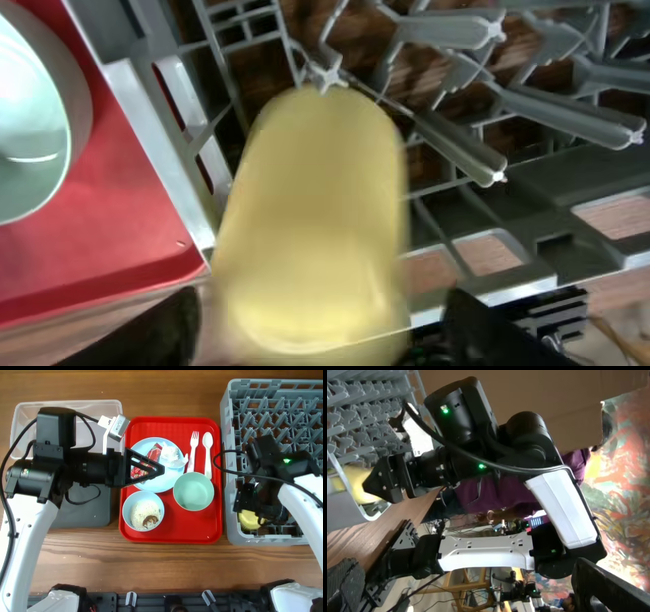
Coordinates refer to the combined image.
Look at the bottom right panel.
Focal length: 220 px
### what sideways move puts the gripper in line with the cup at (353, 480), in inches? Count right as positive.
-8.0

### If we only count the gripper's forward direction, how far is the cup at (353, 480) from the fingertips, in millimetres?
283

